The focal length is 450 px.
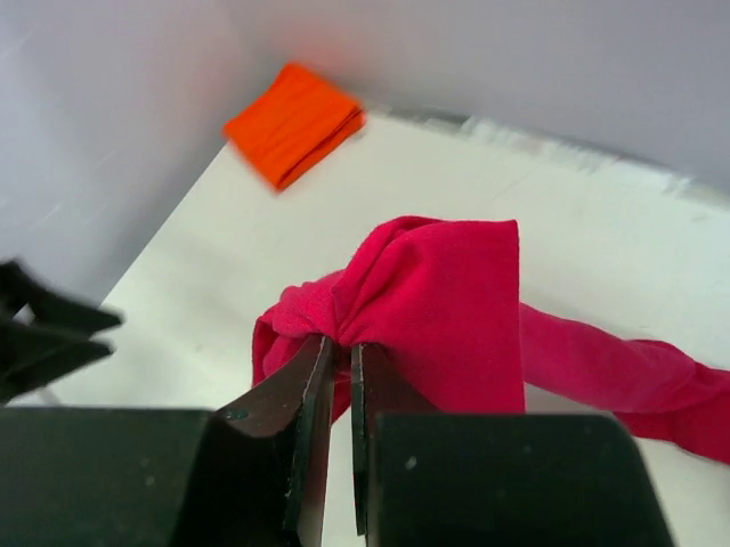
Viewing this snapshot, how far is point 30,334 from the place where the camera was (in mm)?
373

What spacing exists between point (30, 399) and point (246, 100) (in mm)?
690

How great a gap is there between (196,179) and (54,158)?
0.26 m

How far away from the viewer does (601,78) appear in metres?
0.52

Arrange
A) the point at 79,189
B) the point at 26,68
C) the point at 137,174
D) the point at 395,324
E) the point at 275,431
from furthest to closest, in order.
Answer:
the point at 137,174
the point at 79,189
the point at 26,68
the point at 395,324
the point at 275,431

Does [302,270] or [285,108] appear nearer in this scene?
[302,270]

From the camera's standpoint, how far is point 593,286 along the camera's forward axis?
0.54 meters

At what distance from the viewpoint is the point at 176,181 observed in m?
0.88

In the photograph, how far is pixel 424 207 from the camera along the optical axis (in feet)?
2.19

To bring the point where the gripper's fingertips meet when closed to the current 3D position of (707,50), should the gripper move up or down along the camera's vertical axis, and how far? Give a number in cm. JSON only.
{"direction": "up", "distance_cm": 23.9}

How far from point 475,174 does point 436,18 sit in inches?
8.49

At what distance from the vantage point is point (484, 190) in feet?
2.12

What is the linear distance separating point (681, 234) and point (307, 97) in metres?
0.63

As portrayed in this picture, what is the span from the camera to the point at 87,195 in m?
0.76

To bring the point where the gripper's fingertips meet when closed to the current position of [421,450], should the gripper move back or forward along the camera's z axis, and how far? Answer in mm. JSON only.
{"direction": "back", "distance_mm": 112}

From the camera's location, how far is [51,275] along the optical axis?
30.11 inches

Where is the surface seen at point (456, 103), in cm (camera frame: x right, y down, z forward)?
(14.5, -28.1, 70.4)

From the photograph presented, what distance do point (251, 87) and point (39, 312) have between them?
651 mm

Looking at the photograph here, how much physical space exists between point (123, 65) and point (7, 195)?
27.1 cm

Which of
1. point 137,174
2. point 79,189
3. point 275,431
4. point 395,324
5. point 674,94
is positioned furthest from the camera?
point 137,174

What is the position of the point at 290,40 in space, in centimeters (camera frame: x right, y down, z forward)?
(-13.5, -43.2, 79.8)

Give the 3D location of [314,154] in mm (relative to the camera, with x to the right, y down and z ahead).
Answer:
(-88, -216, 765)

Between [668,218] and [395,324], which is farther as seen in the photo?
[668,218]

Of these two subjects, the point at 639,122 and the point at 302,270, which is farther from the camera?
the point at 302,270

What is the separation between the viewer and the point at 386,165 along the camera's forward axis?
0.72 metres

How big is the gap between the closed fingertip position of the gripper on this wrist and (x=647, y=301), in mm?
492

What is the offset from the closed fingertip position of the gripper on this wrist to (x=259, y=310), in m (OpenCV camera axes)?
(-0.156, 0.030, 0.536)
